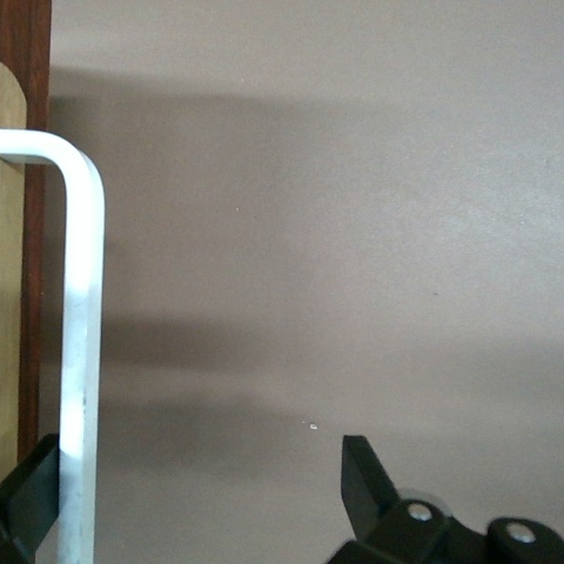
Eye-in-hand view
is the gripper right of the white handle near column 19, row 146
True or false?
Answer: true
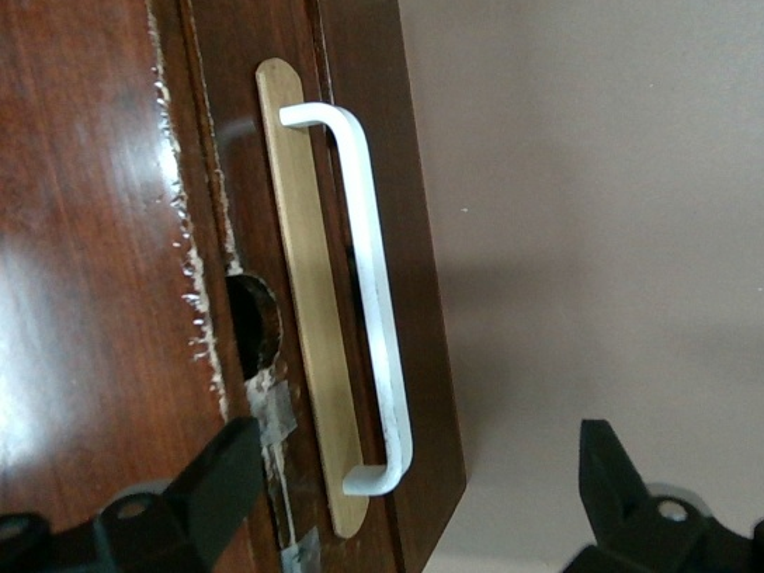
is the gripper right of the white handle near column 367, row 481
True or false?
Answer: true
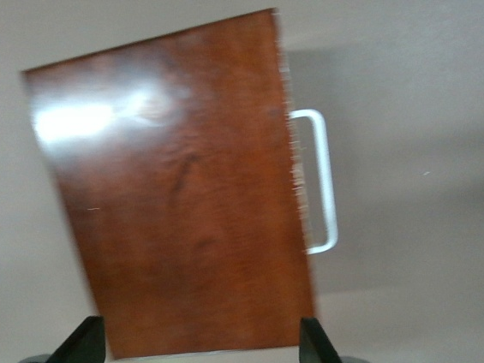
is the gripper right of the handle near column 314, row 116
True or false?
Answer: false
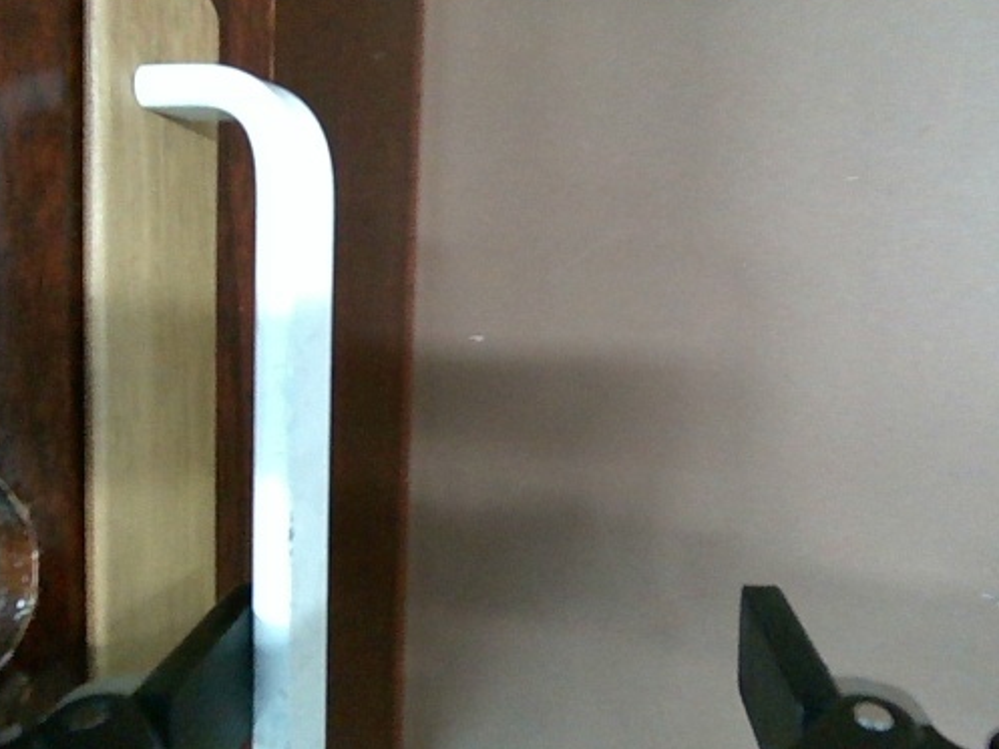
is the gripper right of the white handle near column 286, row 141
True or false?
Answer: true
